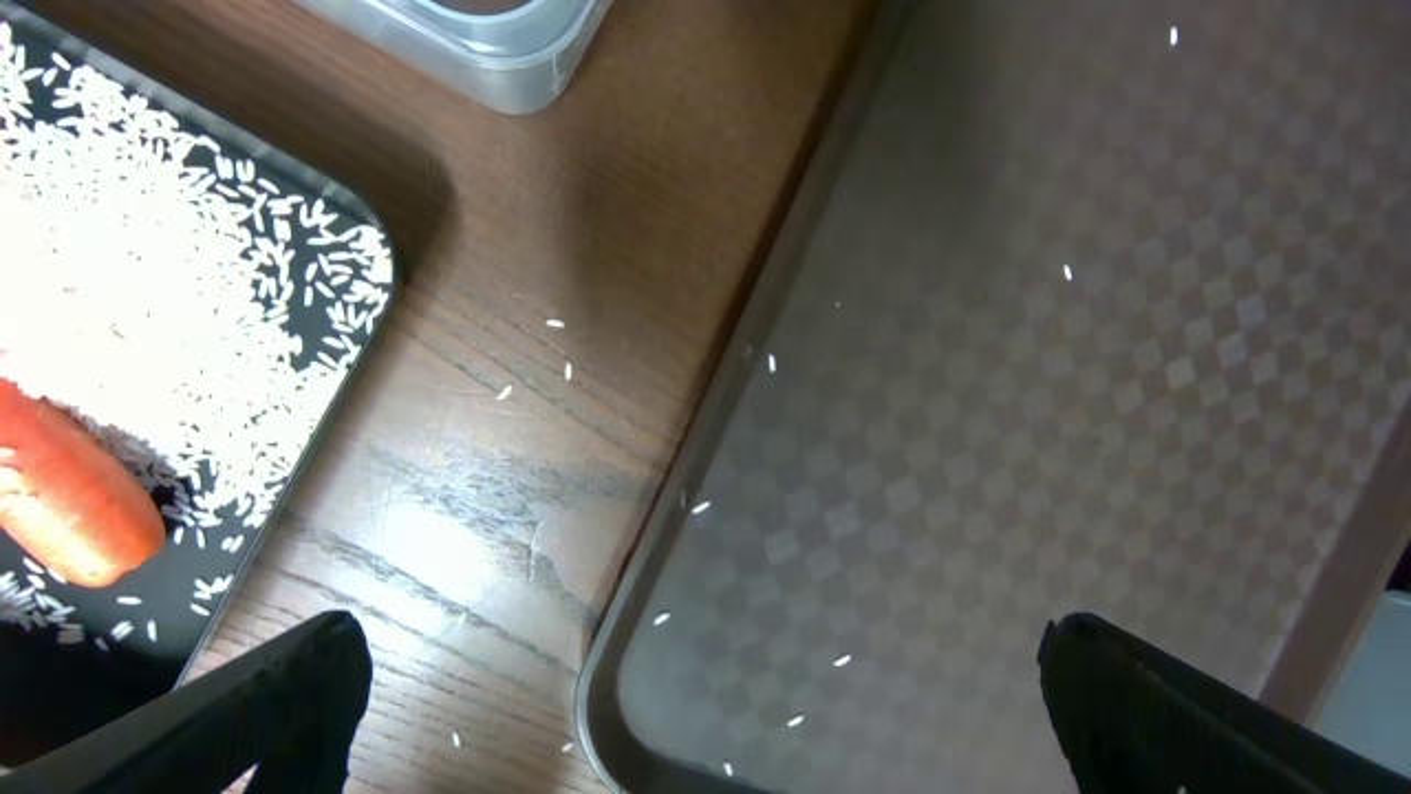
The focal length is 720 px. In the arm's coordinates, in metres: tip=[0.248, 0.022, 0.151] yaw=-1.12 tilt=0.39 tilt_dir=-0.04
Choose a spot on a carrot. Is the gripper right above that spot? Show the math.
Carrot: at (78, 508)
Going straight down, the gripper lands at: (621, 444)
Offset right in the image: about -0.158 m
Offset up in the image: about -0.012 m
Image right, in the arm's axes = (cos(yaw), sin(yaw)) = (cos(-1.12), sin(-1.12)) = (0.436, -0.900)
Image up, in the arm's axes = (-sin(yaw), cos(yaw)) = (0.900, 0.436)
Move = offset right * image right + offset up * image up = -0.158 * (0.436, -0.900) + (-0.012) * (0.900, 0.436) = (-0.080, 0.137) m
New position = tip + move = (0.248, 0.022) + (-0.080, 0.137) = (0.168, 0.159) m
Distance to move = sqrt((-0.080)^2 + 0.137^2) = 0.159 m
Lined up (within 0.02 m)? 0.159 >= 0.02, so no
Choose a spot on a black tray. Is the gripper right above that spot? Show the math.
Black tray: at (267, 336)
Going straight down, the gripper lands at: (621, 444)
Offset right in the image: about -0.110 m
Offset up in the image: about 0.037 m
Image right, in the arm's axes = (cos(yaw), sin(yaw)) = (cos(-1.12), sin(-1.12)) = (0.436, -0.900)
Image up, in the arm's axes = (-sin(yaw), cos(yaw)) = (0.900, 0.436)
Move = offset right * image right + offset up * image up = -0.110 * (0.436, -0.900) + 0.037 * (0.900, 0.436) = (-0.015, 0.115) m
New position = tip + move = (0.248, 0.022) + (-0.015, 0.115) = (0.233, 0.137) m
Distance to move = sqrt((-0.015)^2 + 0.115^2) = 0.116 m
Lined up (within 0.02 m)? 0.116 >= 0.02, so no
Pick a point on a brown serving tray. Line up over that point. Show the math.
Brown serving tray: at (1059, 486)
Going straight down, the gripper lands at: (621, 444)
Offset right in the image: about 0.170 m
Offset up in the image: about -0.020 m
Image right, in the arm's axes = (cos(yaw), sin(yaw)) = (cos(-1.12), sin(-1.12)) = (0.436, -0.900)
Image up, in the arm's axes = (-sin(yaw), cos(yaw)) = (0.900, 0.436)
Move = offset right * image right + offset up * image up = 0.170 * (0.436, -0.900) + (-0.020) * (0.900, 0.436) = (0.056, -0.162) m
New position = tip + move = (0.248, 0.022) + (0.056, -0.162) = (0.304, -0.140) m
Distance to move = sqrt(0.056^2 + (-0.162)^2) = 0.171 m
Lined up before moving (within 0.02 m)? 0.171 >= 0.02, so no
